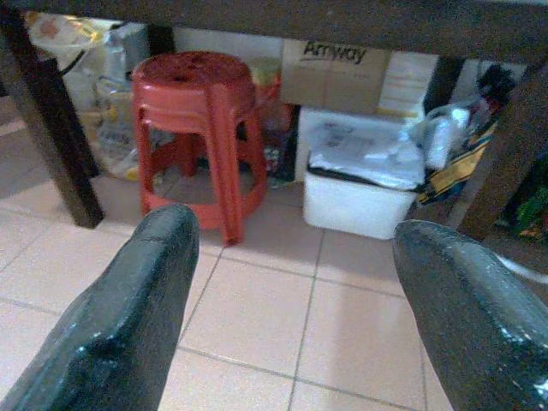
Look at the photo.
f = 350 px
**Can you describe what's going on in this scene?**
The view looks under a dark table standing on a pale tiled floor. A red plastic stool, a white container, a cardboard box and various plastic bags are stored beneath it. Two dark gripper fingers reach in from the bottom of the picture.

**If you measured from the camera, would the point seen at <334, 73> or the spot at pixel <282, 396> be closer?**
the spot at pixel <282, 396>

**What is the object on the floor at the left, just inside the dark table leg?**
A red plastic stool

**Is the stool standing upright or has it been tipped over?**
It is standing upright on its legs.

